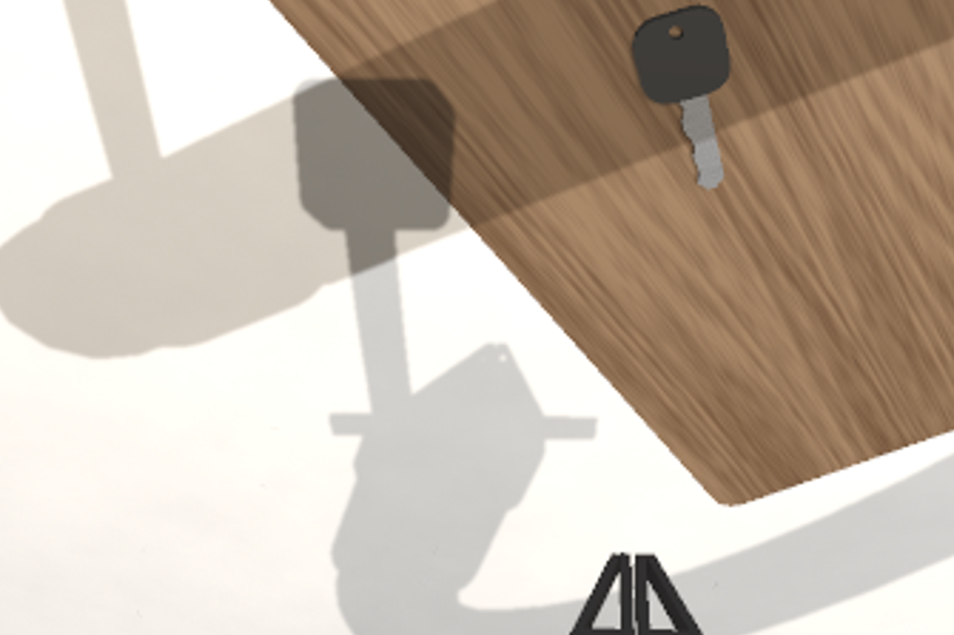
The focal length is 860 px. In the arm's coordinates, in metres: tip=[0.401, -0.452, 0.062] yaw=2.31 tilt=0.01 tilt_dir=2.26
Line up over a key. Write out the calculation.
Key: at (687, 75)
Spot straight below the gripper: (606, 85)
Gap right in the picture: about 0.023 m
Gap up in the picture: about 0.005 m
Picture right, in the arm's axes = (cos(yaw), sin(yaw)) = (cos(2.31), sin(2.31)) = (-0.674, 0.739)
Picture up, in the arm's axes = (-sin(yaw), cos(yaw)) = (-0.739, -0.674)
Move = gap right * picture right + gap up * picture up = 0.023 * (-0.674, 0.739) + 0.005 * (-0.739, -0.674) = (-0.019, 0.014) m
Goal = tip + move = (0.401, -0.452) + (-0.019, 0.014) = (0.382, -0.438) m
Length of the move = sqrt((-0.019)^2 + 0.014^2) = 0.024 m
Lined up before moving (within 0.02 m)? 0.024 >= 0.02, so no
